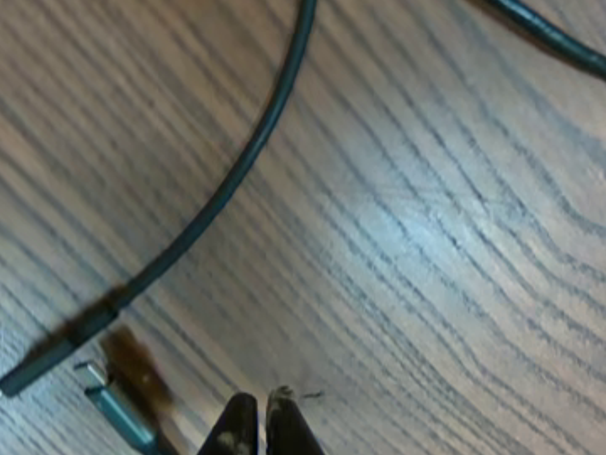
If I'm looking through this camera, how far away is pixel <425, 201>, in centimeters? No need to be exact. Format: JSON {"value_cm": 15}
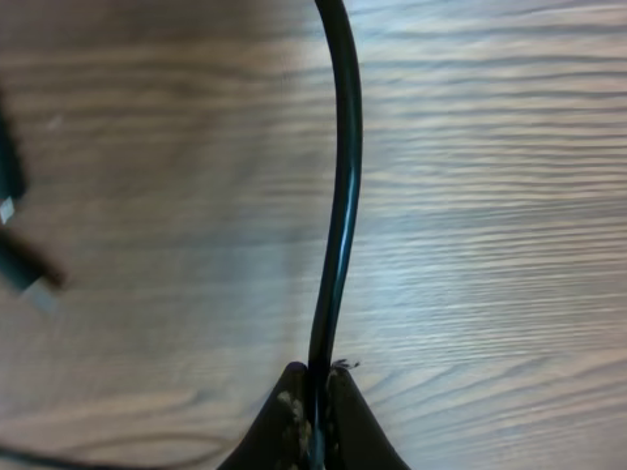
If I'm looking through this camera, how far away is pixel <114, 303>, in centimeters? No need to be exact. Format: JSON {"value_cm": 19}
